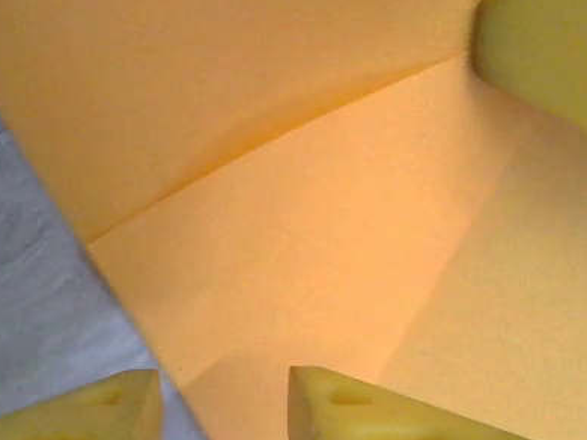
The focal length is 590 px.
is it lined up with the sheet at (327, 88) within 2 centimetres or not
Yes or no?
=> No
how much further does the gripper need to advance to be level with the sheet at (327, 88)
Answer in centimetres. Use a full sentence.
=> For the fingertips to be even with the sheet at (327, 88), the arm must advance 2.9 centimetres.
